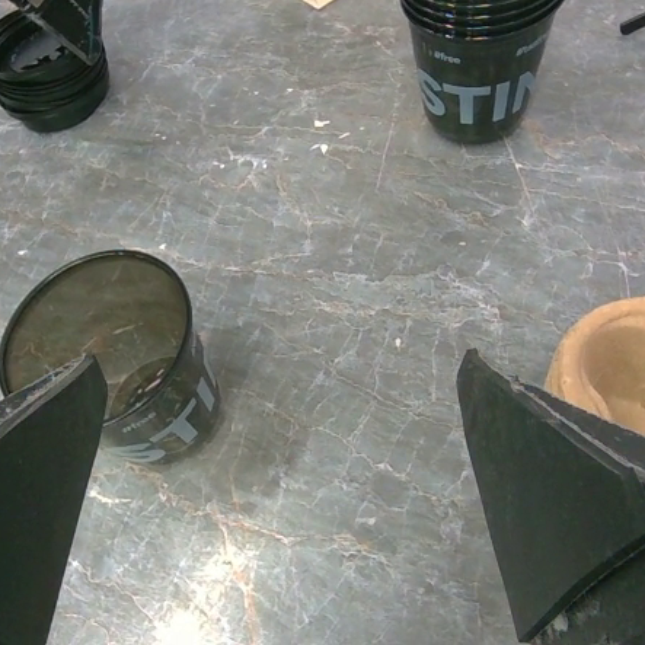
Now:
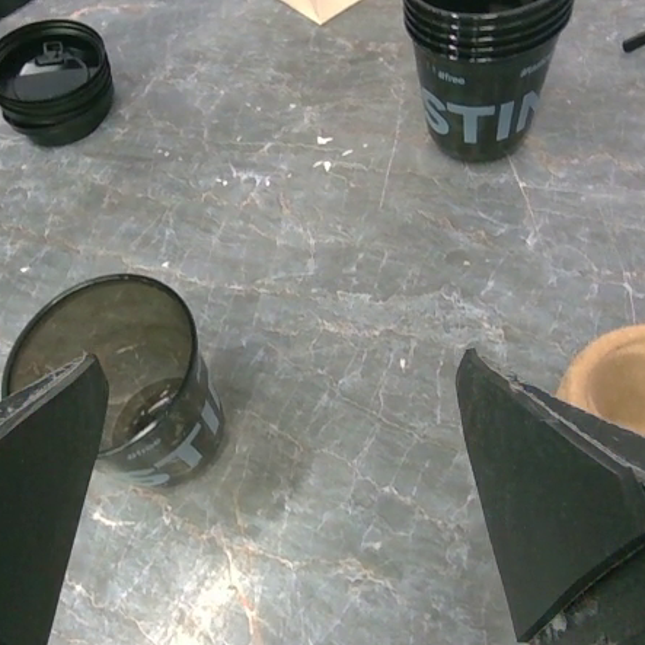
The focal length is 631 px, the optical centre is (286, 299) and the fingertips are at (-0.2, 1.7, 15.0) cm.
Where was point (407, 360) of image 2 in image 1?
[403, 338]
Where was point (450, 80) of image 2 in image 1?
[446, 60]
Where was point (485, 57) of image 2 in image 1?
[481, 35]
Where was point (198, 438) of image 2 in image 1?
[194, 414]
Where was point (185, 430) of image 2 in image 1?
[181, 406]
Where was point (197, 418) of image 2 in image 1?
[192, 394]
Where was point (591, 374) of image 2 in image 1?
[584, 347]
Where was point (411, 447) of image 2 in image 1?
[406, 425]
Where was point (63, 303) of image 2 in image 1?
[57, 280]
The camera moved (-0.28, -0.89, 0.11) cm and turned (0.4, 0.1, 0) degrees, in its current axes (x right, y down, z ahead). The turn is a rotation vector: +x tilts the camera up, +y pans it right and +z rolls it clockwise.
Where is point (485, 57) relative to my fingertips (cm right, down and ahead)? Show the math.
In image 1: (481, 35)
Lens distortion: small
With the camera's turn undone = (481, 35) rotated by (-0.4, -0.1, 0) degrees = (479, 40)
Shift in y = 40 - 57 = -17 px
Pixels from centre = 40 - 299 = -259 px
Depth = (focal length · move down - pixels from centre · move ahead) / shift = (631 · (-0.89) - (-259) · 0.11) / (-17) = (-561.59 - (-28.49)) / (-17) = -533.1 / (-17) = 31.4 cm
Right of the camera = (x - centre x) · depth / focal length = (485 - 286) · 31.4 / 631 = 9.9 cm
Down from the camera = (y - centre y) · depth / focal length = (57 - 299) · 31.4 / 631 = -12.0 cm
From the fingertips = (right, down, depth) - fingertips = (9.9, -12.0, 31.4) - (-0.2, 1.7, 15.0) = (10.1, -13.7, 16.4) cm
Between the fingers? no
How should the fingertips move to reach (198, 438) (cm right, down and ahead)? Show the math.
In image 1: (194, 414)
Lens distortion: small
With the camera's turn undone = (194, 414) rotated by (-0.4, -0.1, 0) degrees = (193, 419)
Shift in y = 419 - 438 = -19 px
Pixels from centre = 419 - 299 = 120 px
Depth = (focal length · move down - pixels from centre · move ahead) / shift = (631 · (-0.89) - 120 · 0.11) / (-19) = (-561.59 - 13.2) / (-19) = -574.79 / (-19) = 30.3 cm
Right of the camera = (x - centre x) · depth / focal length = (198 - 286) · 30.3 / 631 = -4.2 cm
Down from the camera = (y - centre y) · depth / focal length = (438 - 299) · 30.3 / 631 = 6.7 cm
From the fingertips = (right, down, depth) - fingertips = (-4.2, 6.7, 30.3) - (-0.2, 1.7, 15.0) = (-4.0, 5.0, 15.3) cm
Between the fingers? no
